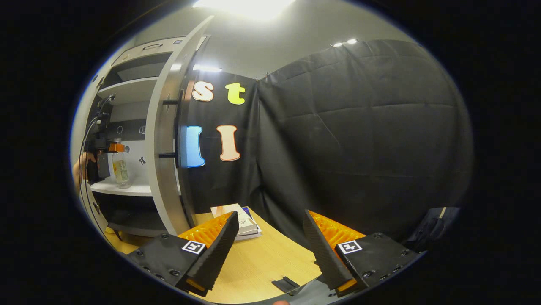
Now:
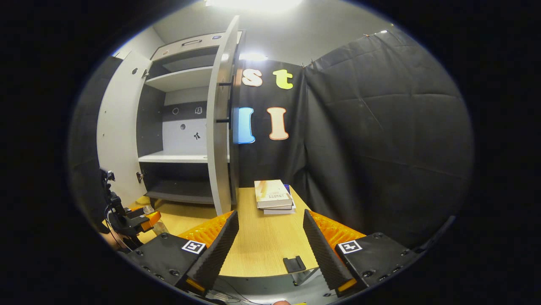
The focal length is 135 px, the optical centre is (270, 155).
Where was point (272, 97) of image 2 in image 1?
[223, 114]
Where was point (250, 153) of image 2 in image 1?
[201, 177]
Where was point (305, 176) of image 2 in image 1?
[261, 195]
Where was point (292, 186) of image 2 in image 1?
[251, 208]
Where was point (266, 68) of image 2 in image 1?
[219, 81]
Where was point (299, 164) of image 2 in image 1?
[254, 184]
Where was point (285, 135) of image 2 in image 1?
[237, 155]
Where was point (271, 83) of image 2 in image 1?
[222, 98]
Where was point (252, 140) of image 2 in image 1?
[202, 162]
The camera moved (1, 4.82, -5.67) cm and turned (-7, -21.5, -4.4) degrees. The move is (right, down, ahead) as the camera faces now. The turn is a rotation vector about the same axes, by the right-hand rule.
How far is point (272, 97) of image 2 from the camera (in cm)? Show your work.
Match in image 1: (223, 114)
Lens distortion: too large to triangulate
Estimated depth ≈ 104.9 cm
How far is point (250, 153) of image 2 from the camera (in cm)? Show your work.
Match in image 1: (201, 177)
Lens distortion: too large to triangulate
Estimated depth ≈ 101.3 cm
